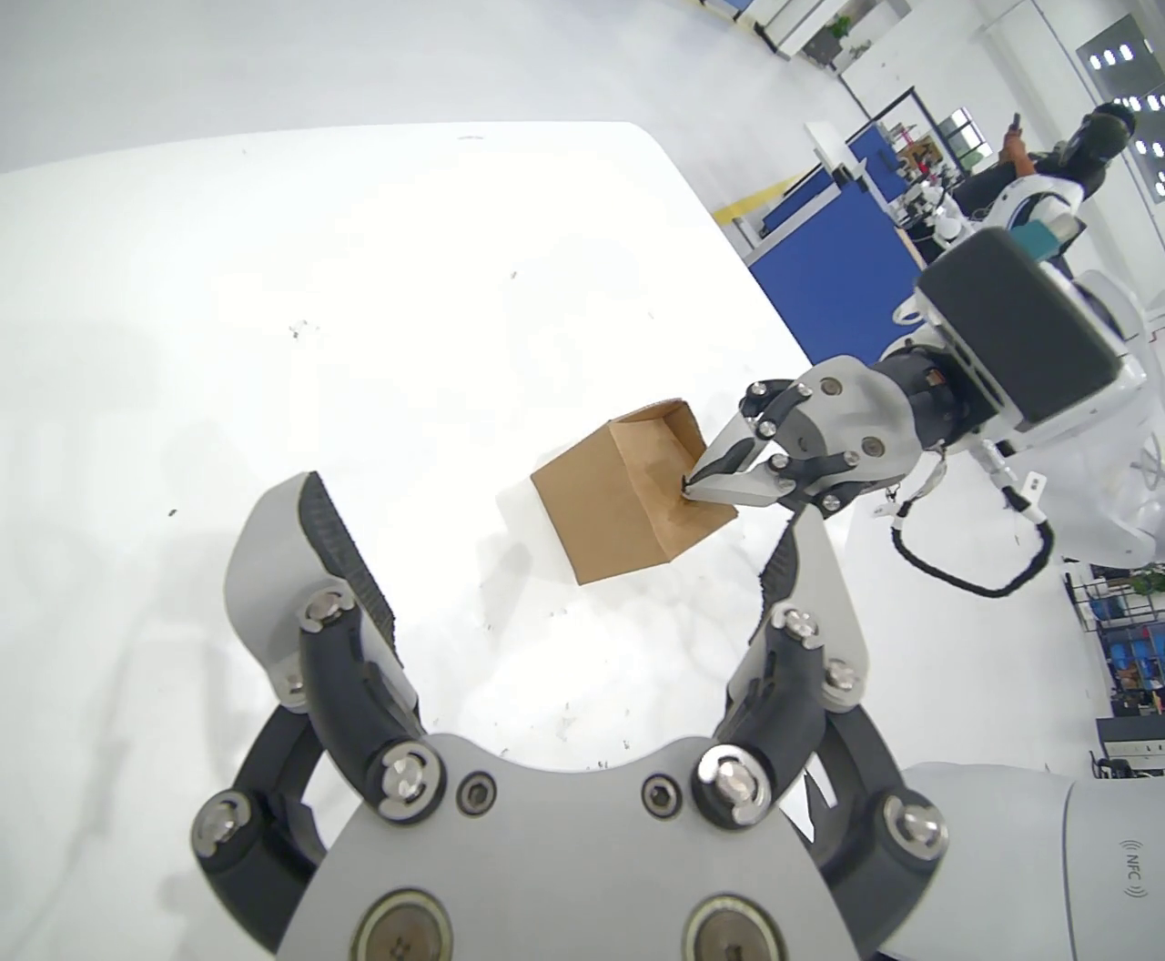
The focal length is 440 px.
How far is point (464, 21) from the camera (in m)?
1.787
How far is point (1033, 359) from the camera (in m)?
0.145
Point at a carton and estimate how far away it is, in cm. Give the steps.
Position in the image: (612, 509)
Edges: (603, 426), (665, 563)
Size in the image = √((665 − 603)² + (563 − 426)²) = 150 px
Real size ≈ 8.0 cm
Depth = focal length × real size ÷ size in the image = 440 × 8.0 ÷ 150 = 23.5 cm
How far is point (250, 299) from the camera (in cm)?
22.3
